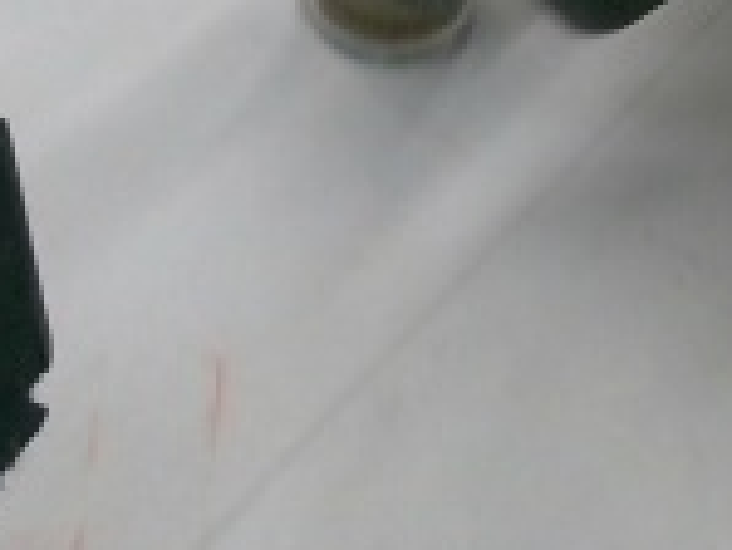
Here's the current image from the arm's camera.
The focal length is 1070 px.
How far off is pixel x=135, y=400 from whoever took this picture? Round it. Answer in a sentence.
The estimated depth of pixel x=135, y=400 from the camera is 21 centimetres.
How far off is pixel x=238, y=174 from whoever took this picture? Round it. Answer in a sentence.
The estimated depth of pixel x=238, y=174 from the camera is 24 centimetres.
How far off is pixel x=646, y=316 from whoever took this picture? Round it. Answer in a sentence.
The estimated depth of pixel x=646, y=316 from the camera is 23 centimetres.
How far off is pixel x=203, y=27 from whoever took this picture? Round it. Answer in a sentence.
The estimated depth of pixel x=203, y=27 from the camera is 26 centimetres.
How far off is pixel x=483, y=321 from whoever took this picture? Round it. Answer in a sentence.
The estimated depth of pixel x=483, y=321 from the camera is 23 centimetres.
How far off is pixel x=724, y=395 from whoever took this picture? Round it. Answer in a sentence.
The estimated depth of pixel x=724, y=395 from the camera is 22 centimetres.
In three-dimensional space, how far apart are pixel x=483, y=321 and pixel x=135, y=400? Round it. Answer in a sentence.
Measured point to point, pixel x=483, y=321 and pixel x=135, y=400 are 7 centimetres apart.
